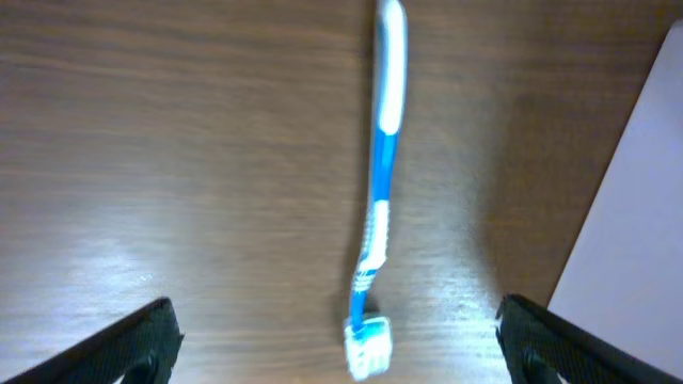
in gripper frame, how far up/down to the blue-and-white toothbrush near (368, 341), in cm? Down: 8.7 cm.
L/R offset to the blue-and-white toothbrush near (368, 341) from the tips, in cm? Right: 1.5 cm.
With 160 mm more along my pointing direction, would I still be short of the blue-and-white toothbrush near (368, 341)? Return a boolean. False
